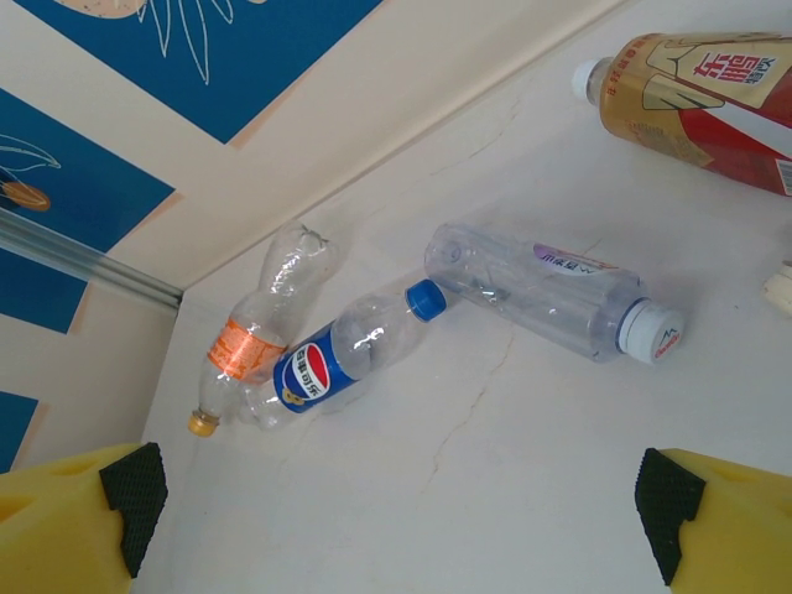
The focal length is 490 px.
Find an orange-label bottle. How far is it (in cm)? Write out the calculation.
Position in the image: (705, 99)
Edge pixels: (695, 35), (695, 163)
Span in pixels = 163 - 35 = 128 px
Physical span: about 7.2 cm
Depth = focal length * physical span / span in pixels = 490 * 7.2 / 128 = 27.6 cm
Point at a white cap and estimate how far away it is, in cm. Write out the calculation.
Position in the image: (650, 333)
Edge pixels: (639, 359), (662, 305)
Span in pixels = sqrt((662 - 639)^2 + (359 - 305)^2) = 59 px
Physical span: about 3.0 cm
Depth = focal length * physical span / span in pixels = 490 * 3.0 / 59 = 24.9 cm
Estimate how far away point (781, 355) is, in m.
0.24
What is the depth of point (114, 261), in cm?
83.0
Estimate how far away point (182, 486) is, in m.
0.58
